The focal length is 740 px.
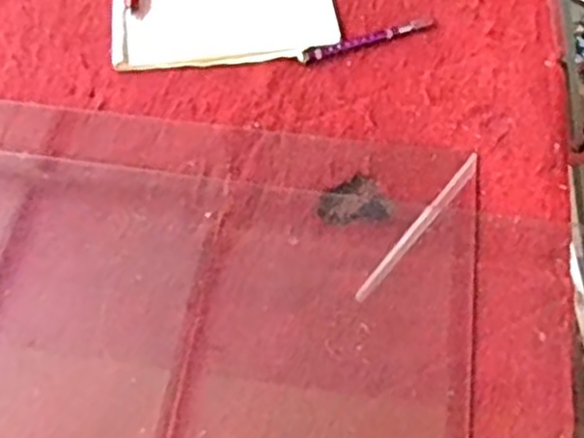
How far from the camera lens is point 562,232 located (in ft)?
2.316

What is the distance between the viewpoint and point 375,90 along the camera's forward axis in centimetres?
82.2

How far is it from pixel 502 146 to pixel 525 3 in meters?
0.239

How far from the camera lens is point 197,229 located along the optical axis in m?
0.721

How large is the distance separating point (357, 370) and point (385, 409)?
0.040 m

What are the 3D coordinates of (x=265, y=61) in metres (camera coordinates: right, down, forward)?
(-0.030, -0.182, 0.852)

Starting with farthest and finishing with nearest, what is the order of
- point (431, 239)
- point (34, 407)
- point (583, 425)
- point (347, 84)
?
point (583, 425) > point (347, 84) > point (431, 239) > point (34, 407)

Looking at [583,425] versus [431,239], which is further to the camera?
[583,425]

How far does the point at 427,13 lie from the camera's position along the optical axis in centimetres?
88.3

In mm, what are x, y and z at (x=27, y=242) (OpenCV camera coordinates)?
(-254, 22, 729)

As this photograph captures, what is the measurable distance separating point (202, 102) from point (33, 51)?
0.736 ft

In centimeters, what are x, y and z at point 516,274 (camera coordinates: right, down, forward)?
(20.9, 5.2, 67.9)

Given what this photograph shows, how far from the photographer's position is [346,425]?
24.05 inches

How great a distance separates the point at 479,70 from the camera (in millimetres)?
826

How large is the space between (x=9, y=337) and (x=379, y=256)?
33.9 cm

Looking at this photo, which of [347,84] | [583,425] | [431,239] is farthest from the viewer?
[583,425]

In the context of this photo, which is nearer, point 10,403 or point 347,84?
point 10,403

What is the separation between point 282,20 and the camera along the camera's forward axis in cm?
87.8

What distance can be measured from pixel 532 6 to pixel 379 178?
1.094 feet

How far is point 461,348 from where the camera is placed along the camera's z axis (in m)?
0.638

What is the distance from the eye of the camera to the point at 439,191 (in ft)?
2.413

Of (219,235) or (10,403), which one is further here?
(219,235)

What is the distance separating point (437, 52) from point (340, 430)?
458mm
